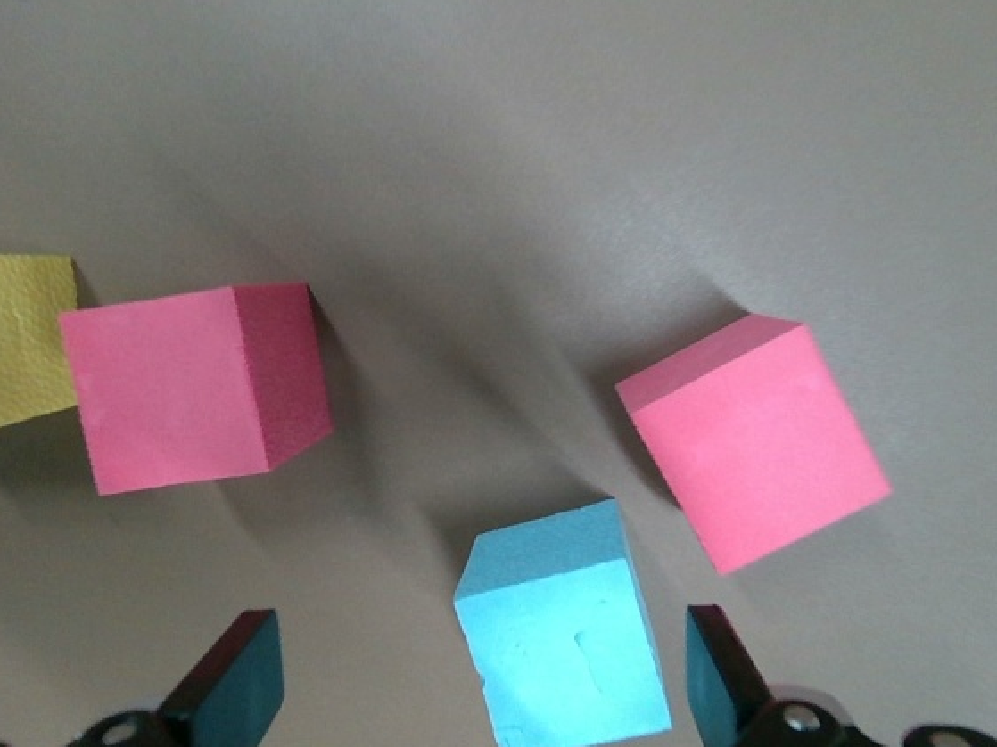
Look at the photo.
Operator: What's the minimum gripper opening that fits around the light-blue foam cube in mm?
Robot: 57 millimeters.
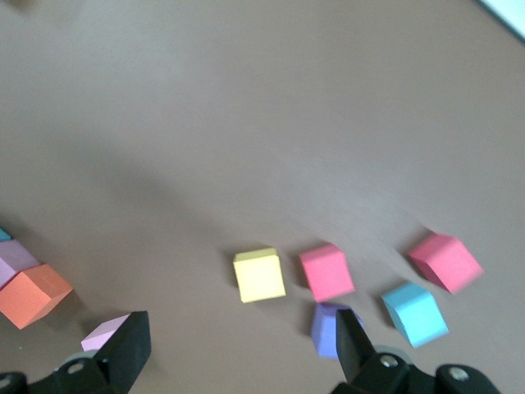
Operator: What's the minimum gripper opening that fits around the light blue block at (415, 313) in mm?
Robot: 73 millimeters.
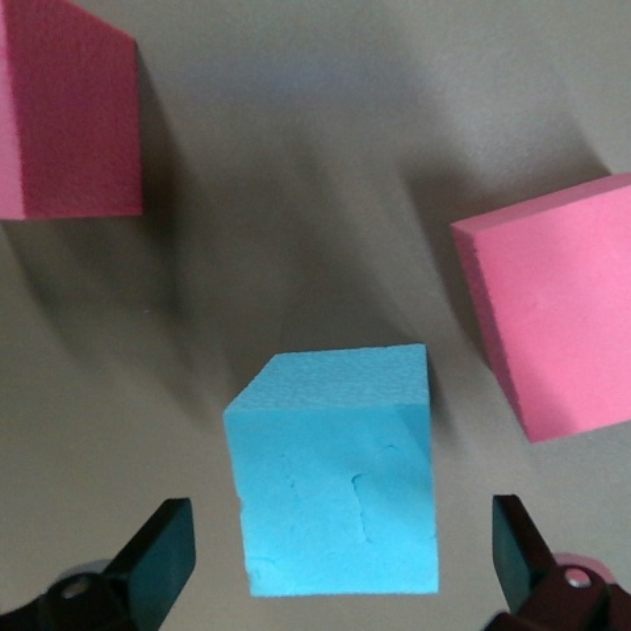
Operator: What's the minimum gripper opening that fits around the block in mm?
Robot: 55 millimeters.
